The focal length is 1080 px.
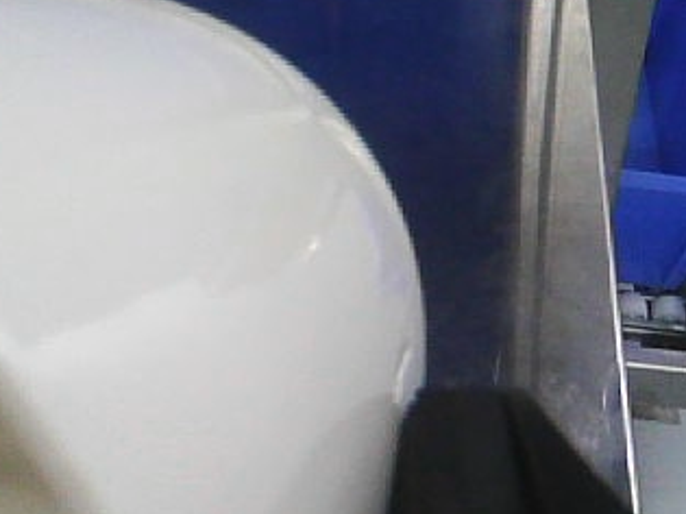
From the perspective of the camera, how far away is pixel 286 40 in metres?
0.43

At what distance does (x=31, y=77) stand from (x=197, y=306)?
2.5 centimetres

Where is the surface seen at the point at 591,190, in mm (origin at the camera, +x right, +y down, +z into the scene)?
(84, -22, 364)

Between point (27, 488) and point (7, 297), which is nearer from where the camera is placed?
point (7, 297)

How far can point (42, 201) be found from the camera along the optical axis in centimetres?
8.0

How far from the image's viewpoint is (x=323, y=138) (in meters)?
0.12

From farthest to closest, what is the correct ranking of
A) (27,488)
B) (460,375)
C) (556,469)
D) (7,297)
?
(460,375), (27,488), (556,469), (7,297)

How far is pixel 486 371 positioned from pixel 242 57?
22.1 cm

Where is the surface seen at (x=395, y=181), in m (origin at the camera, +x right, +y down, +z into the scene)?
(0.018, -0.026, 0.376)

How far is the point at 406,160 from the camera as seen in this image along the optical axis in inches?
14.98

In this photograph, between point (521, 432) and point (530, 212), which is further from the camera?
point (530, 212)

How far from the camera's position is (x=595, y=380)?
322 mm

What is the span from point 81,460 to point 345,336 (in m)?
0.04

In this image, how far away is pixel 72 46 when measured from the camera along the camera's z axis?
10.0cm

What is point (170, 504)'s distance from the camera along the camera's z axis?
78 millimetres

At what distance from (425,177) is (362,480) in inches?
10.92

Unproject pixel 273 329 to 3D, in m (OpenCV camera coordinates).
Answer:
(-0.006, 0.006, 0.091)

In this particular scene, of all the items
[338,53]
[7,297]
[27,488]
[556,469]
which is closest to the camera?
[7,297]

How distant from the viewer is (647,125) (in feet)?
3.57

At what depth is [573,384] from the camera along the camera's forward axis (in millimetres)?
321

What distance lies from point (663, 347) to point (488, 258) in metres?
0.65

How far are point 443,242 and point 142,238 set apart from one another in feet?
0.91
